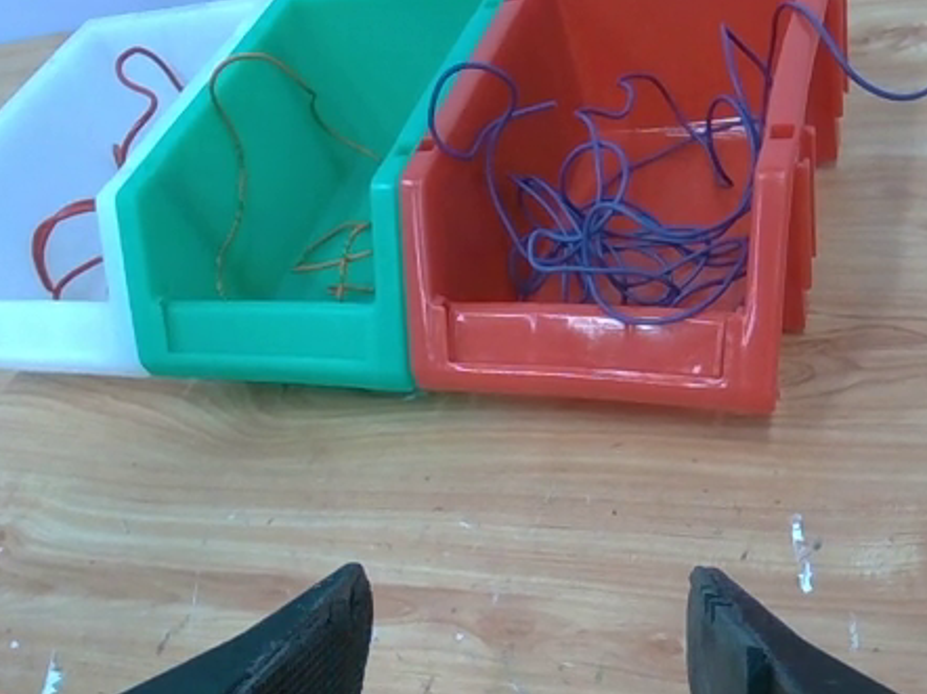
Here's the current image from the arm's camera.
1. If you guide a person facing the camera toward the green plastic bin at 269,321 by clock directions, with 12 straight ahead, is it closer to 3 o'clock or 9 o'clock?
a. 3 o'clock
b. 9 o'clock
a. 3 o'clock
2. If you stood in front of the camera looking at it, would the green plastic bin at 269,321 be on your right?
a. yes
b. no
a. yes
